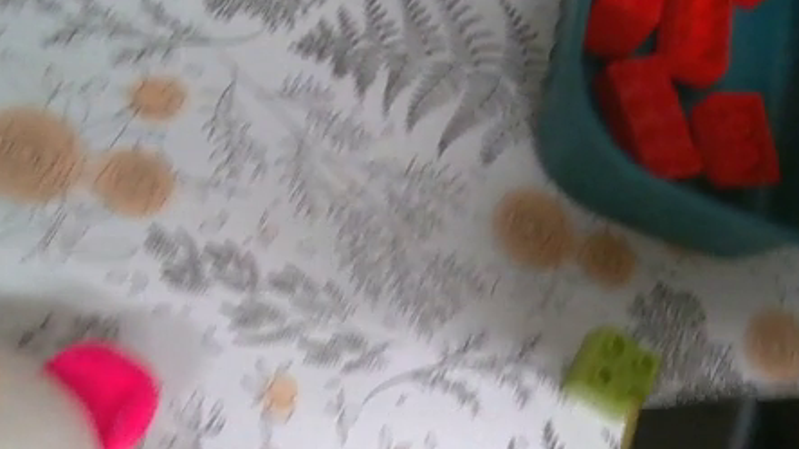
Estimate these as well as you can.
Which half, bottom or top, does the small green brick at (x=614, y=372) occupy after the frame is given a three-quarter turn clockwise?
top
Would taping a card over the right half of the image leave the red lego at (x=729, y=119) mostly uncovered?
no
